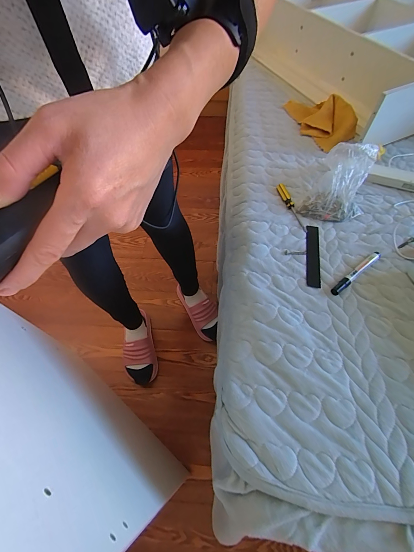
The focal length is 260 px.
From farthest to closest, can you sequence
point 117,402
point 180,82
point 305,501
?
1. point 117,402
2. point 305,501
3. point 180,82

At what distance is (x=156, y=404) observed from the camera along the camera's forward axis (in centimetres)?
78.5

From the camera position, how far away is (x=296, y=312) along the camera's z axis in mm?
425

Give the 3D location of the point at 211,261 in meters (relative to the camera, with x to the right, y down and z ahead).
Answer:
(0.019, -0.054, 1.028)

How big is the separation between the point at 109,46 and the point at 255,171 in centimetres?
39.1

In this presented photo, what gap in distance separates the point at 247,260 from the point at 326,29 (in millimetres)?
888

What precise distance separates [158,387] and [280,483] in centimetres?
57.1

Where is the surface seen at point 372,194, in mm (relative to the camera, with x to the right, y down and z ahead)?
(377, -184, 602)

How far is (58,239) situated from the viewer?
0.500ft

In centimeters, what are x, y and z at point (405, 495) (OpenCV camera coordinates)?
(21.9, 24.2, 29.2)

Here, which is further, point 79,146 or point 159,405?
point 159,405

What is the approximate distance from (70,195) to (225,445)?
1.089ft

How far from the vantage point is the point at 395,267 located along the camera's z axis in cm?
48.1

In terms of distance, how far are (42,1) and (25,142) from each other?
204 millimetres

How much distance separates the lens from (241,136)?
28.26 inches

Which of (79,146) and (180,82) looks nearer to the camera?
(79,146)

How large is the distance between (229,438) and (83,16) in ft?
1.723

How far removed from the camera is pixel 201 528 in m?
0.627

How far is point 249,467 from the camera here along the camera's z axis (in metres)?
0.306

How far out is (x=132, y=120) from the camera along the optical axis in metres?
0.158

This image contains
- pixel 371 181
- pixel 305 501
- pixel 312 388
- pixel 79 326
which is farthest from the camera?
pixel 79 326

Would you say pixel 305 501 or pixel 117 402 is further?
pixel 117 402

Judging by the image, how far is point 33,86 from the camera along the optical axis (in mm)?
314
